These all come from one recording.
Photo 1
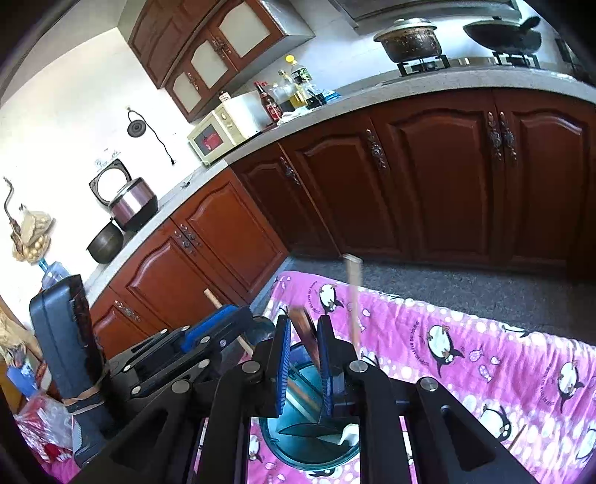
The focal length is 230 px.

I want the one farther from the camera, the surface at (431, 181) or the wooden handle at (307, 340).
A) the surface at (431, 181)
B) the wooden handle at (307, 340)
A
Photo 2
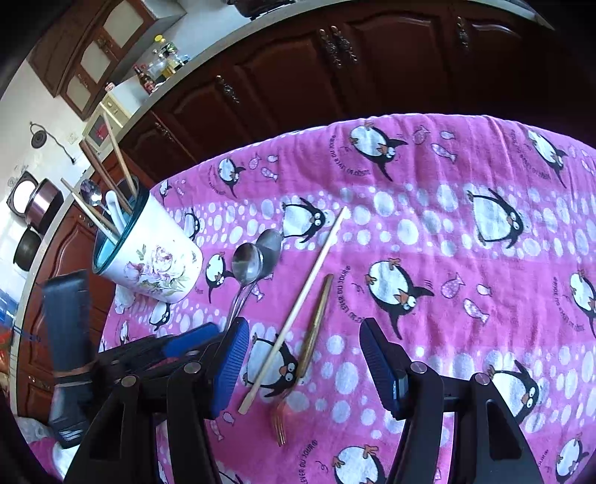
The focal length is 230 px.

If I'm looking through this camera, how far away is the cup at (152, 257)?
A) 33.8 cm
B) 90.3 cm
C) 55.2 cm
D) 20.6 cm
D
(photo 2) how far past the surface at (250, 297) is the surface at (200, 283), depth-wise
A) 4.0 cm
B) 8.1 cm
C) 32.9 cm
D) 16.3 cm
A
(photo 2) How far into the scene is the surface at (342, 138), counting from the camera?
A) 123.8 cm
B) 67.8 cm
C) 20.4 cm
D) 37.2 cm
C
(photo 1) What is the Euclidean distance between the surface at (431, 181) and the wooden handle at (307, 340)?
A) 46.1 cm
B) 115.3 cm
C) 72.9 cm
C
